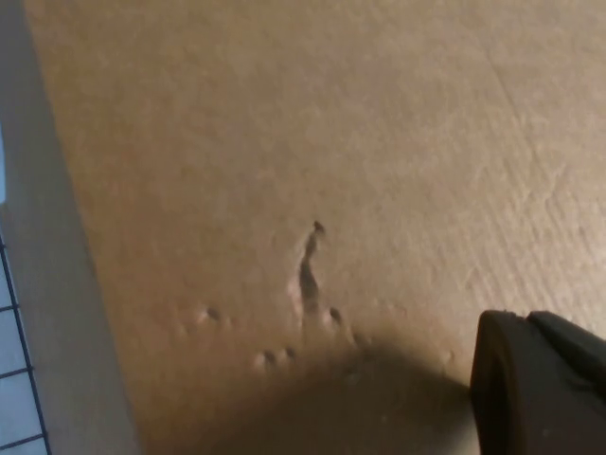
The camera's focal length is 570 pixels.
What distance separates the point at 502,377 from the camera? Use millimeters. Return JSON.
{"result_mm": 96}

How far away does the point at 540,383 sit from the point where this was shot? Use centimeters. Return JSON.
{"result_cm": 8.8}

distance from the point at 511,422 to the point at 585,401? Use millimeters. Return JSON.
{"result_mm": 11}

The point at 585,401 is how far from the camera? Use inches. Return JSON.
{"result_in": 3.3}

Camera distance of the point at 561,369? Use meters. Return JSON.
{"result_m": 0.092}

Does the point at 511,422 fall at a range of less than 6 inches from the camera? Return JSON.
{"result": true}

